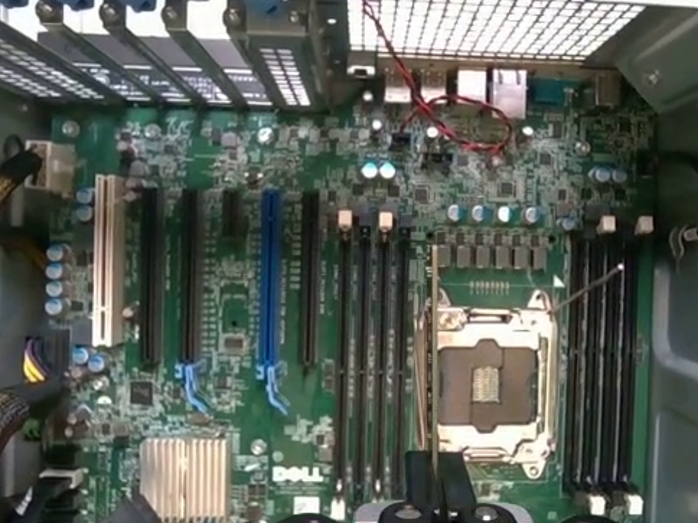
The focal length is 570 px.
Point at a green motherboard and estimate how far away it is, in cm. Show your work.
Pixel: (254, 392)
Edges: (73, 347), (648, 317)
Apparent size = sqrt((648 - 73)^2 + (347 - 317)^2) = 576 px
Physical size ≈ 30.7 cm
Depth = focal length * physical size / apparent size = 570 * 30.7 / 576 = 30.4 cm
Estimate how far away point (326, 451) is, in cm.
30.2
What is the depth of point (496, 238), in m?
0.31
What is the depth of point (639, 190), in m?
0.31
